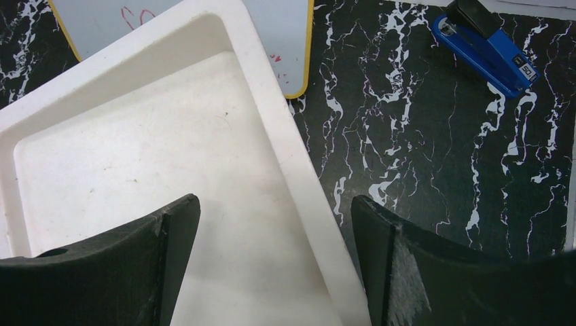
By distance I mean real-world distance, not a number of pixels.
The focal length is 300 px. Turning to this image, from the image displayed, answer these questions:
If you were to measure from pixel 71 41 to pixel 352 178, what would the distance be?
1.455 ft

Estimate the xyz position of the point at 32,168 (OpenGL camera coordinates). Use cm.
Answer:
(-17.0, -0.1, -19.3)

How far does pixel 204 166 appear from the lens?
0.546ft

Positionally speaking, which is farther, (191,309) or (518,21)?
(518,21)

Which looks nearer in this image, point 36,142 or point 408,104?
point 36,142

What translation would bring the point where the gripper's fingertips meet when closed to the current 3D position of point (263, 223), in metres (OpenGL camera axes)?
(-0.005, -0.013, -0.007)

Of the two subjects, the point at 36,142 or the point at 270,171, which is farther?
the point at 36,142

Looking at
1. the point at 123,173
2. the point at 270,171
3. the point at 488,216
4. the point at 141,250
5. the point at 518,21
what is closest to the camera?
the point at 141,250

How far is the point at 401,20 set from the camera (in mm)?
431

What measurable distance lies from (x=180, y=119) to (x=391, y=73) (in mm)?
343

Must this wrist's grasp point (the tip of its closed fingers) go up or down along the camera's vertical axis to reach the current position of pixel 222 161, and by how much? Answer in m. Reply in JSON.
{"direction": "up", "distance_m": 0.020}

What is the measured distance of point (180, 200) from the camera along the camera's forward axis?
13.1 centimetres

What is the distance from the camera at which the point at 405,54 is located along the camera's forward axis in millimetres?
423

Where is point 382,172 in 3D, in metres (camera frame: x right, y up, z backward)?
(0.128, -0.009, -0.403)

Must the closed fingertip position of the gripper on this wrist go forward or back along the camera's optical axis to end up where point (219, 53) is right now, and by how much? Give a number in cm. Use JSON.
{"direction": "forward", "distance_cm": 2.0}

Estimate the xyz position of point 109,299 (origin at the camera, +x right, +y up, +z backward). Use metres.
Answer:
(-0.047, -0.035, -0.077)

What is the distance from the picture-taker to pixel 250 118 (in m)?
0.161

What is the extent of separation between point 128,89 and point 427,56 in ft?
1.308

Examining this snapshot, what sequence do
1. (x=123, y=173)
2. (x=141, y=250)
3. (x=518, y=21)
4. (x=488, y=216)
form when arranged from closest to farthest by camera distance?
(x=141, y=250), (x=123, y=173), (x=488, y=216), (x=518, y=21)

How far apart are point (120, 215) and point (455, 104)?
42.1cm

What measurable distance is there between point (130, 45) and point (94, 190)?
9.1cm

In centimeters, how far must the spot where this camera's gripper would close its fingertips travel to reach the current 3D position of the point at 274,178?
1.2

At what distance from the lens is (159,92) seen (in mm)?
178

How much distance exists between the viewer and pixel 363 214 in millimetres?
122

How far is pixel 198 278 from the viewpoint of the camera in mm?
166

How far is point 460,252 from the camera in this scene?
0.073 meters

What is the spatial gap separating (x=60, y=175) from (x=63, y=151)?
0.052ft
